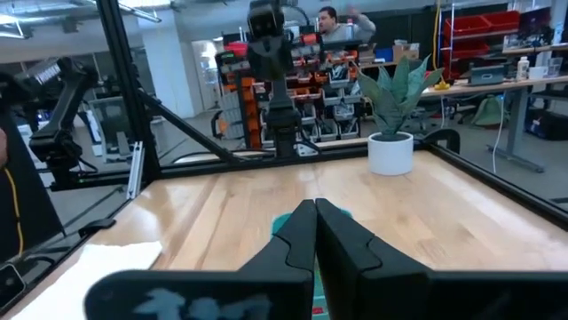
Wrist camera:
Q1. So how far away from us is the spot at pixel (303, 44) in this picture? In m, please.
A1. 0.49 m.

Q2. Tell me the distance between the camera and the spot at pixel (525, 185). In m, please.
A2. 2.16 m.

Q3. Which of these is closer to the viewer: the spot at pixel (255, 145) or the spot at pixel (430, 152)?
A3. The spot at pixel (430, 152).

Q4. Checking: how far is the spot at pixel (454, 16) from my camera right now? In m, please.
A4. 3.38 m.

Q5. What's the distance to the spot at pixel (160, 219) from the camera position? In m, please.
A5. 0.52 m.

Q6. distance from camera to the spot at pixel (461, 114)? In m, please.
A6. 3.61 m.

